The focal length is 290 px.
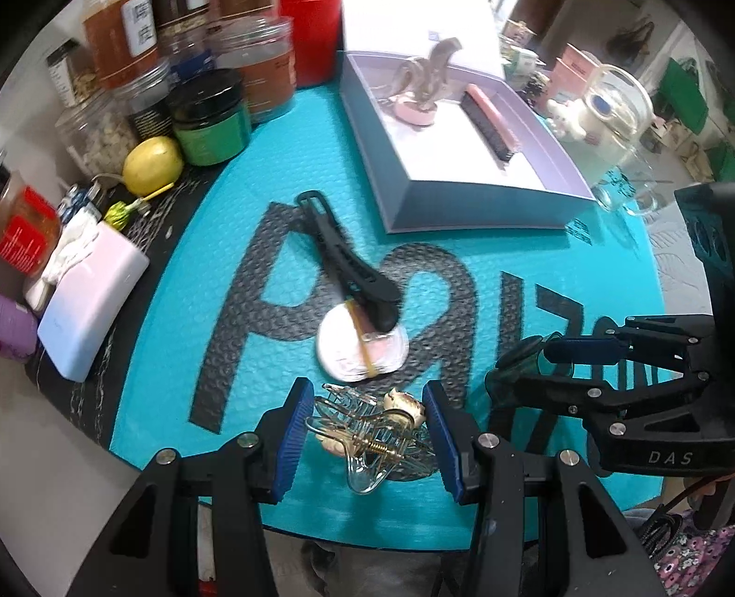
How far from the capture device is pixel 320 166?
0.23 metres

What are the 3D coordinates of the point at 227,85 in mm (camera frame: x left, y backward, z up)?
(115, -167, 179)

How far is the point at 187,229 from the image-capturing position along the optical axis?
0.637 ft

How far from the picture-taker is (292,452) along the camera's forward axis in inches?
3.19

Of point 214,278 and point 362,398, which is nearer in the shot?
point 362,398

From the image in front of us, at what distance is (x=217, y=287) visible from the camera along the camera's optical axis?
0.18 metres

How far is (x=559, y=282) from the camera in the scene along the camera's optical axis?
0.23 meters

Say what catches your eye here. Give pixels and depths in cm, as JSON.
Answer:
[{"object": "lilac box", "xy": [459, 201], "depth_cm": 19.4}, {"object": "black barrette", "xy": [347, 266], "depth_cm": 17.9}, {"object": "pink-handled brush", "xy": [489, 124], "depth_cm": 27.3}, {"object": "round white compact", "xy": [361, 347], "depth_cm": 17.2}, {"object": "lemon", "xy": [151, 165], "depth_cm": 16.9}]

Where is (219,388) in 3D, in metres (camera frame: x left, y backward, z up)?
(0.094, -0.157, -0.056)

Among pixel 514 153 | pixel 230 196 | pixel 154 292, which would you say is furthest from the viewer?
pixel 514 153

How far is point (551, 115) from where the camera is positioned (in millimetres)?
260

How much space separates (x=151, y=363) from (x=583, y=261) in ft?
1.37

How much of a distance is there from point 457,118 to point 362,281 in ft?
0.92

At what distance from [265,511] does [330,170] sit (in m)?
0.27

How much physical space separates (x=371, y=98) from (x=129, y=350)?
0.28 m

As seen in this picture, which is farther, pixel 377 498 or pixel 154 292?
pixel 154 292

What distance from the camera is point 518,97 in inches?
10.64

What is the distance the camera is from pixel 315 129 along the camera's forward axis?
25.3cm
